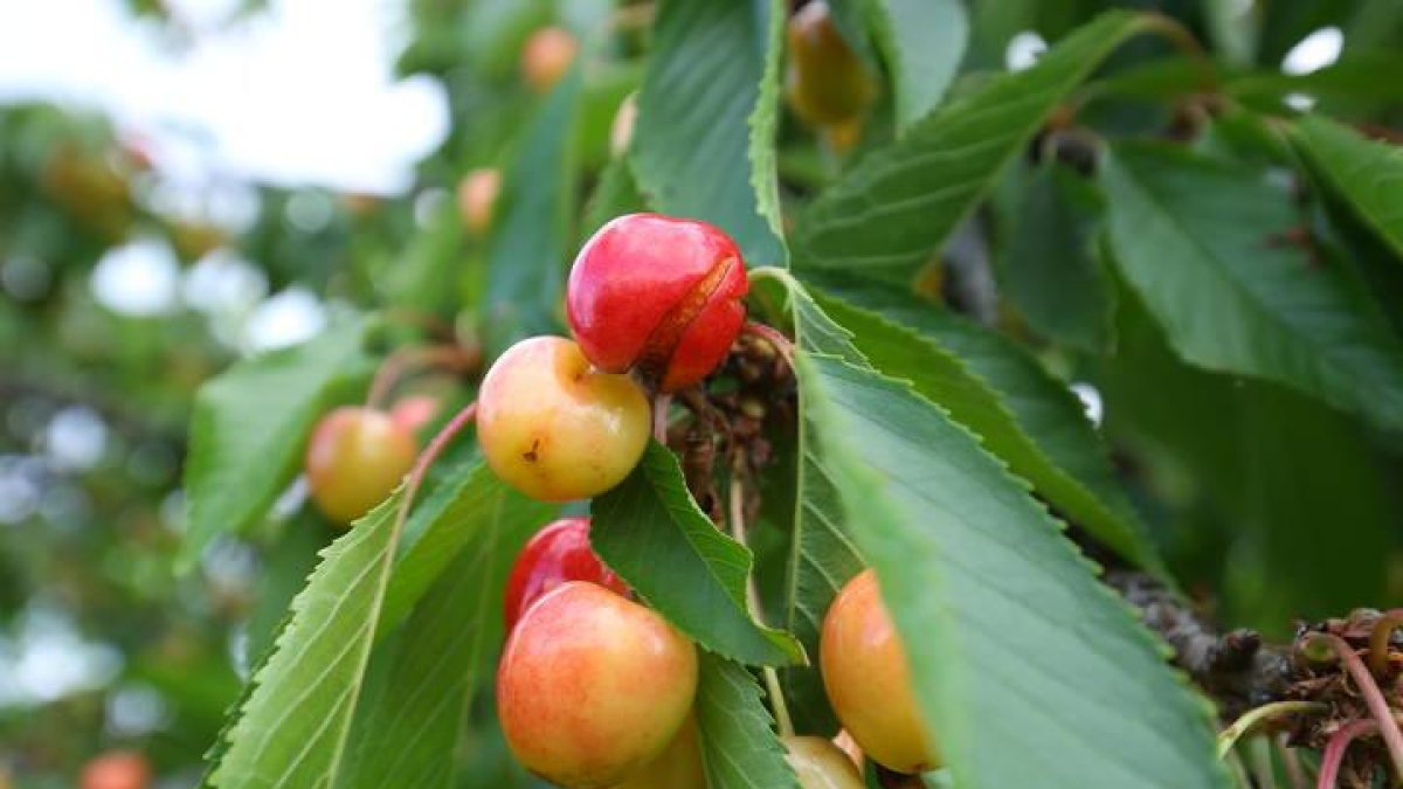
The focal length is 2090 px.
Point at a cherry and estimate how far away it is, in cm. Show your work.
Location: (872, 679)
Opposite edges: (843, 587), (904, 770)
Apparent size = sqrt((904 - 843)^2 + (770 - 587)^2) = 193 px
Actual size: about 2.1 cm
Distance from the camera = focal length * actual size / apparent size = 2090 * 2.1 / 193 = 22.7 cm
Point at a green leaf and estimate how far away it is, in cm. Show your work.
Location: (994, 602)
Opposite edges: (795, 291), (1166, 788)
Apparent size = sqrt((1166 - 795)^2 + (788 - 291)^2) = 620 px
Actual size: about 6.1 cm
Distance from the camera = focal length * actual size / apparent size = 2090 * 6.1 / 620 = 20.6 cm
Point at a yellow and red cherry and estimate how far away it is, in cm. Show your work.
Location: (560, 421)
Opposite edges: (483, 385), (638, 458)
Apparent size = sqrt((638 - 483)^2 + (458 - 385)^2) = 171 px
Actual size: about 2.1 cm
Distance from the camera = focal length * actual size / apparent size = 2090 * 2.1 / 171 = 25.7 cm
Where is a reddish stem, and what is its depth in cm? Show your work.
Location: (430, 458)
Opposite edges: (394, 528), (469, 403)
Apparent size = sqrt((469 - 394)^2 + (528 - 403)^2) = 146 px
Actual size: about 1.9 cm
Distance from the camera = focal length * actual size / apparent size = 2090 * 1.9 / 146 = 27.2 cm
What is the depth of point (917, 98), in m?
0.302
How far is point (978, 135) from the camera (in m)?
0.321
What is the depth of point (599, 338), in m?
0.245
